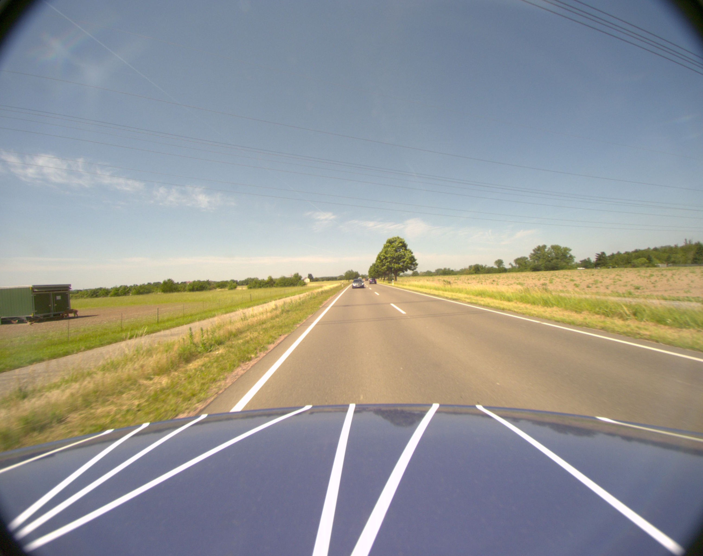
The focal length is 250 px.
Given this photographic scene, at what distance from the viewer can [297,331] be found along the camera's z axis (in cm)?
798

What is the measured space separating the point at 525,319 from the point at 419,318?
3.75m

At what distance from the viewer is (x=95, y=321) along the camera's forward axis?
2124 cm

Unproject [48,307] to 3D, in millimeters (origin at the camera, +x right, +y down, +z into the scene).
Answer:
(-28735, 2492, 23328)

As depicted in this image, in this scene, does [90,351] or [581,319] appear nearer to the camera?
[581,319]

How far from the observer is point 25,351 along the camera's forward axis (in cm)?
1062

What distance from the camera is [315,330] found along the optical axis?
26.3 ft

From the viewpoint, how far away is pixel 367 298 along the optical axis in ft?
63.9

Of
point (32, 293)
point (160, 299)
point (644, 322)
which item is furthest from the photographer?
point (160, 299)

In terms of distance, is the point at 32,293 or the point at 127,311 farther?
the point at 127,311

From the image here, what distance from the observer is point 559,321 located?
8.27 metres

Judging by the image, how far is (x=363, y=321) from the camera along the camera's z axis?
951cm

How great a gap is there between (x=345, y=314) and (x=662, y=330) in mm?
9848

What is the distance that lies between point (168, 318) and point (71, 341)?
685cm

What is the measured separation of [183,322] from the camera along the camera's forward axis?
17284 mm

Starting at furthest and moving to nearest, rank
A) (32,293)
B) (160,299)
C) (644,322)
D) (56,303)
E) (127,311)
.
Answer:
1. (160,299)
2. (127,311)
3. (56,303)
4. (32,293)
5. (644,322)

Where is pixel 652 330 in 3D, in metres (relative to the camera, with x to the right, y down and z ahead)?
(8.08, 1.34, 6.66)

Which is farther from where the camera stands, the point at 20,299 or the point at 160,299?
the point at 160,299

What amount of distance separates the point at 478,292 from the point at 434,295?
3.79 metres

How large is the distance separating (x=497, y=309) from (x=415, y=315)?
405 centimetres

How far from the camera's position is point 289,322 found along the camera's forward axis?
10.0 metres

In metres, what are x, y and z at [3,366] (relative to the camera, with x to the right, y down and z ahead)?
(-11.87, 2.90, 8.38)

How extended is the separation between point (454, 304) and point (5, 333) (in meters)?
30.2
